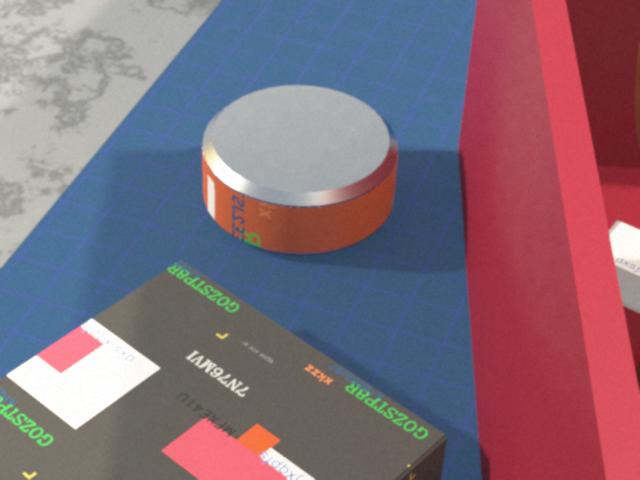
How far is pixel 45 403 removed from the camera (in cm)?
51.3

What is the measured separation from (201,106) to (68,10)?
4.406 feet

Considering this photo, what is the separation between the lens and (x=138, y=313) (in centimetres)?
54.9

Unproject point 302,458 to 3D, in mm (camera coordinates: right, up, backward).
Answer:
(-6, -75, -499)

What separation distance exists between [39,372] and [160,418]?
50mm

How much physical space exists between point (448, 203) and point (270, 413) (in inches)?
6.96

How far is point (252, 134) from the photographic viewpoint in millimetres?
628

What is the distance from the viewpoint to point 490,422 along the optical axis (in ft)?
1.691

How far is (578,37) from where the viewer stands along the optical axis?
628mm

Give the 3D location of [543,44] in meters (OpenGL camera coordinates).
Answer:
(0.068, 0.060, -0.444)

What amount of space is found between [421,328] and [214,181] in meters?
0.108

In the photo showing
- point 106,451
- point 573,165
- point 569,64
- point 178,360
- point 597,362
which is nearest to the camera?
point 597,362

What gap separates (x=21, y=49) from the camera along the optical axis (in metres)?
1.914

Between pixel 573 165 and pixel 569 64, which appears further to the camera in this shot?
pixel 569 64

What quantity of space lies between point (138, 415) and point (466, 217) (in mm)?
189

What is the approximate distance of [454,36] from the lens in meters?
0.758

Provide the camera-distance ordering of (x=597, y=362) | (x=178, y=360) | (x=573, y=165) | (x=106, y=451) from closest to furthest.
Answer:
(x=597, y=362) < (x=573, y=165) < (x=106, y=451) < (x=178, y=360)

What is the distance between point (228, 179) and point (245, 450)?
0.480ft

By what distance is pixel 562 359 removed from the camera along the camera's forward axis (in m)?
0.376

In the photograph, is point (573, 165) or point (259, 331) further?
point (259, 331)

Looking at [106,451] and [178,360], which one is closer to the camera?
[106,451]

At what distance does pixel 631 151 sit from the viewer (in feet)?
2.191

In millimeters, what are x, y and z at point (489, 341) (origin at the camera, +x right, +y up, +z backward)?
(62, -37, -530)
